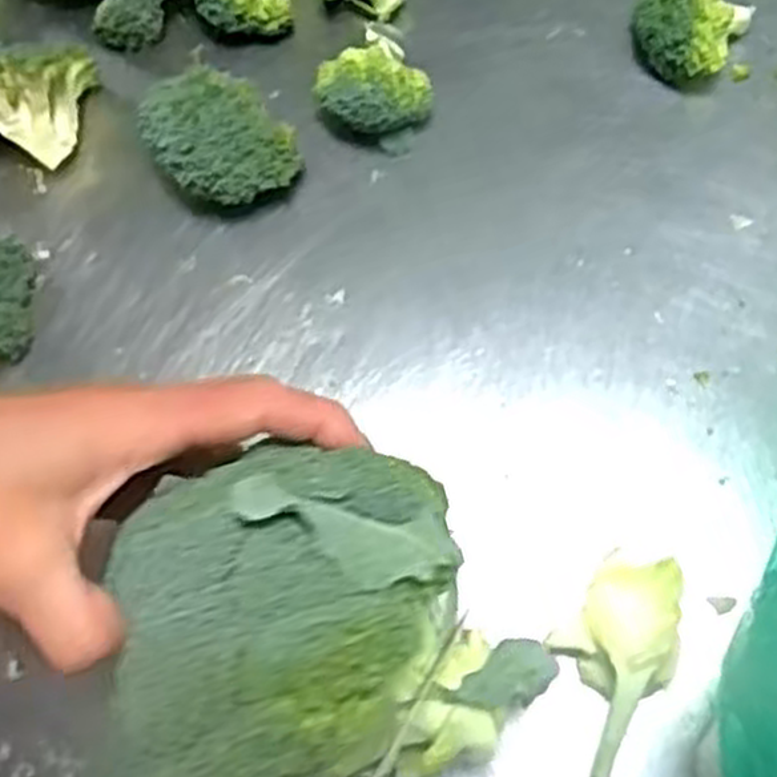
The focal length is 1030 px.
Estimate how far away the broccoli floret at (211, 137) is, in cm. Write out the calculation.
Edge pixels: (161, 80), (270, 196)
Physical size ≈ 7.3 cm
Size in pixels = sqrt((270 - 161)^2 + (196 - 80)^2) = 159 px
Depth = focal length * physical size / size in pixels = 1030 * 7.3 / 159 = 47.3 cm
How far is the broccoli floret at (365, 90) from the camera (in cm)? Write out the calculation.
Edge pixels: (341, 51), (418, 126)
Physical size ≈ 5.2 cm
Size in pixels = sqrt((418 - 341)^2 + (126 - 51)^2) = 107 px
Depth = focal length * physical size / size in pixels = 1030 * 5.2 / 107 = 50.1 cm
